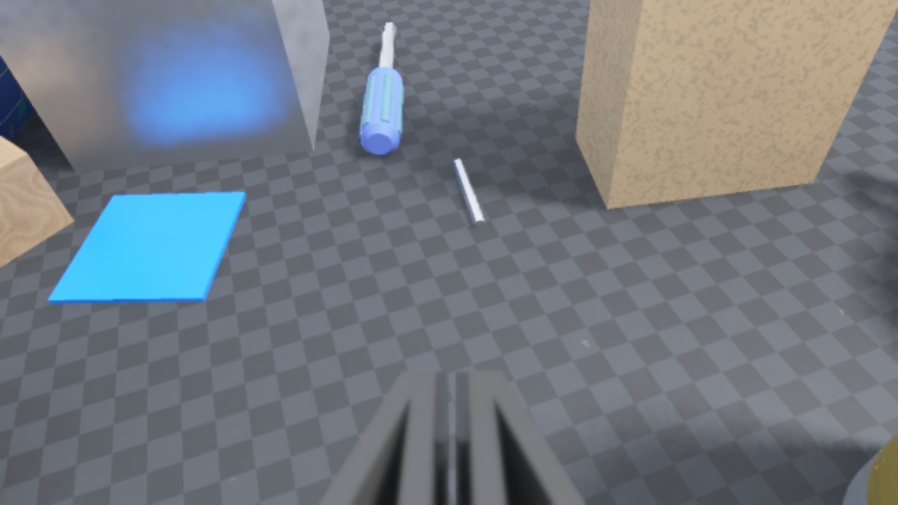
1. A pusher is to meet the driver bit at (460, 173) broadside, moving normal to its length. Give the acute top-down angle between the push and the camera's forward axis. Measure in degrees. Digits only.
78
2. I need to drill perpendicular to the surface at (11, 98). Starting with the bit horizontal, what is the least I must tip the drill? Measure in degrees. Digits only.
25
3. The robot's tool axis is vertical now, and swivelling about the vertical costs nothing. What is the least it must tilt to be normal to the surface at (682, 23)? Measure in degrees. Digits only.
90
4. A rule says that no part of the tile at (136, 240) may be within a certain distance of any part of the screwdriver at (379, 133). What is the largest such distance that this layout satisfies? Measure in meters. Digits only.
0.054
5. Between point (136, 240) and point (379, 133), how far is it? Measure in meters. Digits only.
0.107
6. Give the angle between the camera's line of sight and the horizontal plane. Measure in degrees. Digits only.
46
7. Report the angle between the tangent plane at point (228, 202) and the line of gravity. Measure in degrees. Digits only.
90
